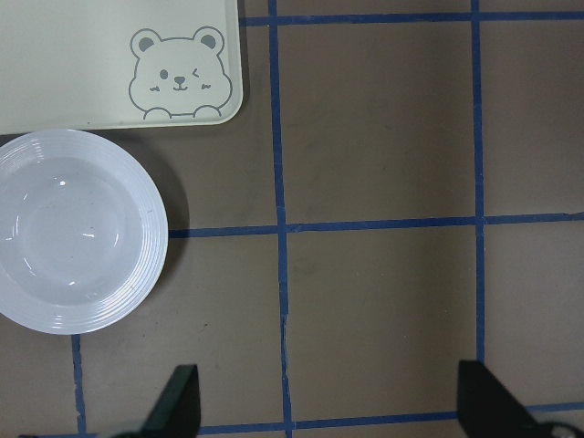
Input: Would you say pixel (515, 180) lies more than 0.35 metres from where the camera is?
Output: yes
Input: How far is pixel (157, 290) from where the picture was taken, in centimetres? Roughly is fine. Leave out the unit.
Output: 50
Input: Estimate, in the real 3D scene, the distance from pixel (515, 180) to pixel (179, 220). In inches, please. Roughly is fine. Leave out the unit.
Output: 16
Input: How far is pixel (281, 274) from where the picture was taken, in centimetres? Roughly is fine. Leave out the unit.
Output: 50
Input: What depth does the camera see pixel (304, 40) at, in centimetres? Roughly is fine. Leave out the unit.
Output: 49
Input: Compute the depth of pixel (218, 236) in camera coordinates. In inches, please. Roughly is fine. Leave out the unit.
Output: 20
